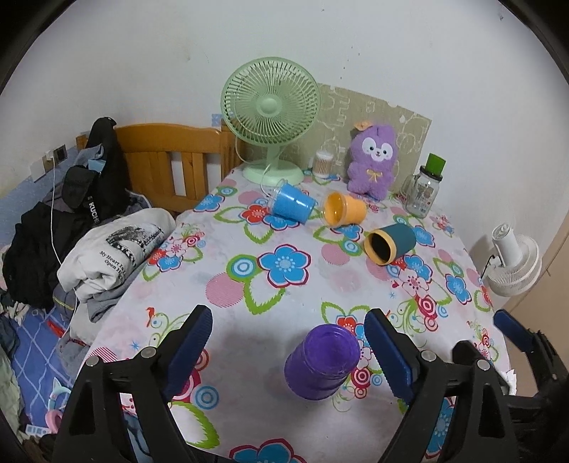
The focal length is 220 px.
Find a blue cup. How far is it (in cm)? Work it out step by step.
Pixel: (289, 203)
Endpoints: (272, 193), (309, 215)
Size in pixels = sqrt((309 - 272)^2 + (215 - 193)^2) = 43 px
True size ≈ 8.2 cm
Distance from the camera = focal length * true size / size in pixels = 220 * 8.2 / 43 = 42.0 cm
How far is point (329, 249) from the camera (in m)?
0.393
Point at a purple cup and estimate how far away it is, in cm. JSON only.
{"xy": [323, 360], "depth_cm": 16.5}
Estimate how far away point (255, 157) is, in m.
0.678
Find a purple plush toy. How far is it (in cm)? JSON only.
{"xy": [372, 148], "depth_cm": 52.4}
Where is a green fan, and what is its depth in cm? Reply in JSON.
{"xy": [271, 97], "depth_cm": 36.8}
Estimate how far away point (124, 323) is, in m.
0.226
